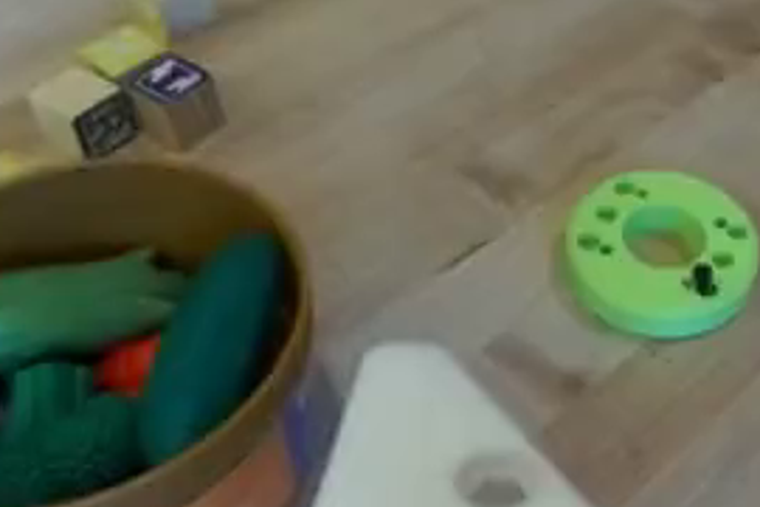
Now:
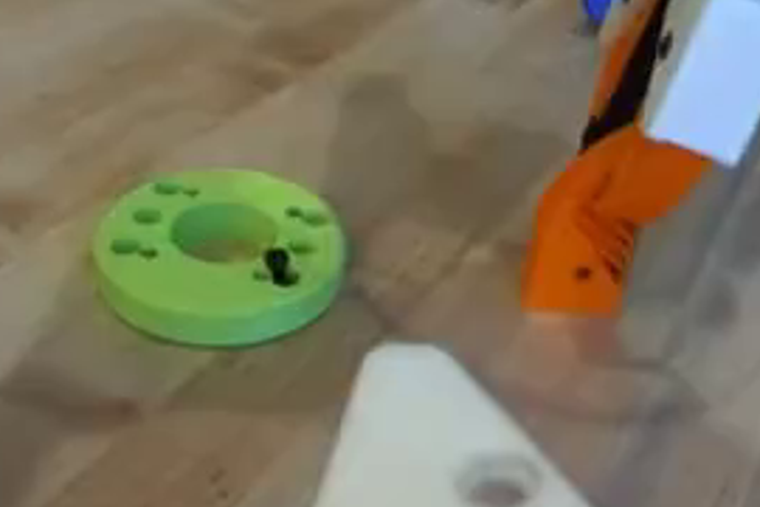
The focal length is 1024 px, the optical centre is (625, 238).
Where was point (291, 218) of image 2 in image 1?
[718, 228]
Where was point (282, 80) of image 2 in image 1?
[724, 71]
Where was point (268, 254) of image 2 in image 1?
[696, 267]
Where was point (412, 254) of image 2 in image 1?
out of view
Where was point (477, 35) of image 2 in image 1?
out of view
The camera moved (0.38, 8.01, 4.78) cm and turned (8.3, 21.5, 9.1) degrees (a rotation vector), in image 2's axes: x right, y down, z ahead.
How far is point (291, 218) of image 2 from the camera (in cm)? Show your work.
In image 1: (718, 228)
Lens distortion: small
Without the rotation = (718, 228) rotated by (-8.3, -21.5, -9.1) degrees = (335, 397)
Shift in y = 397 - 218 = 179 px
Pixels from centre = 397 - 238 = 159 px
Depth = (focal length × move down - pixels from centre × move ahead) / shift = (1024 × 8.01 - 159 × 4.78) / 179 = (8202.24 - 760.02) / 179 = 7442.22 / 179 = 41.6 cm
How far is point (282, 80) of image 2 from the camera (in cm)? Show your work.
In image 1: (724, 71)
Lens distortion: small
Without the rotation = (724, 71) rotated by (-8.3, -21.5, -9.1) degrees = (317, 236)
Shift in y = 236 - 80 = 156 px
Pixels from centre = 236 - 238 = -2 px
Depth = (focal length × move down - pixels from centre × move ahead) / shift = (1024 × 8.01 - (-2) × 4.78) / 156 = (8202.24 - (-9.56)) / 156 = 8211.8 / 156 = 52.6 cm
